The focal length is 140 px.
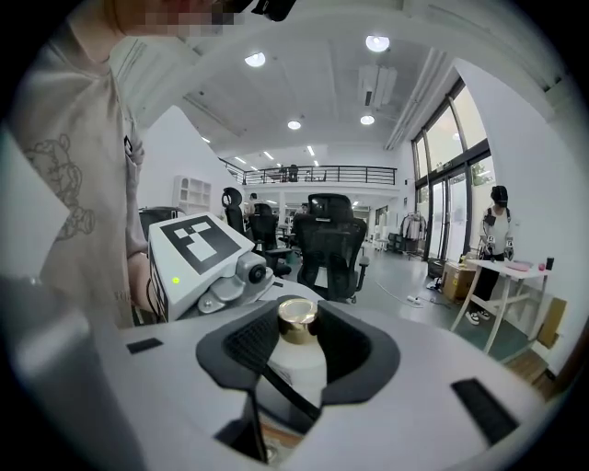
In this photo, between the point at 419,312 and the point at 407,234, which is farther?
the point at 407,234

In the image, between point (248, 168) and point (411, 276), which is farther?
point (248, 168)

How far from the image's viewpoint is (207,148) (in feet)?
10.21

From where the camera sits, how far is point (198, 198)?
304.9 centimetres

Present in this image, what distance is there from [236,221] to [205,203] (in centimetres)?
317.3

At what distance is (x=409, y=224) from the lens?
11.801 feet

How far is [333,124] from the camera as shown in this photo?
4.75 meters

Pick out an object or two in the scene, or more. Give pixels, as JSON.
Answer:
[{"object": "bottle", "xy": [296, 362]}]

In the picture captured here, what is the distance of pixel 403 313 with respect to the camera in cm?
123.4

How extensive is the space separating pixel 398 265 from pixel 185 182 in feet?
18.06

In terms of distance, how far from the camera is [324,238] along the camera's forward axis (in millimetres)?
929

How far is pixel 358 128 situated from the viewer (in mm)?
4619

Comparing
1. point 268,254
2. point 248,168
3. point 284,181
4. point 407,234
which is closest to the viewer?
point 268,254

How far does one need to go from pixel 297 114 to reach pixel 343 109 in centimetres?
179.8

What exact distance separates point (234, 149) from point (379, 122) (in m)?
7.26

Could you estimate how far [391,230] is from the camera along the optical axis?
4876mm

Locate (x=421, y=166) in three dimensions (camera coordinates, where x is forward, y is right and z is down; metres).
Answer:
(3.593, 4.218, -2.373)

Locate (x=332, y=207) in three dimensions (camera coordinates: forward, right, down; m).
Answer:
(0.821, 0.206, -0.165)
